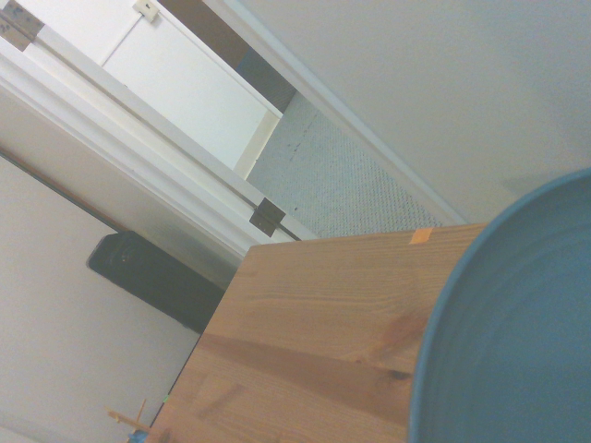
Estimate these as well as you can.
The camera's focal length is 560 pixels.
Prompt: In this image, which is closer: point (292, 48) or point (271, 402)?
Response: Point (271, 402) is nearer the lens.

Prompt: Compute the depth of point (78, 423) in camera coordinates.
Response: 2.14 m, roughly.

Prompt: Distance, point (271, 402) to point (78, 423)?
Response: Straight line: 1.90 m.

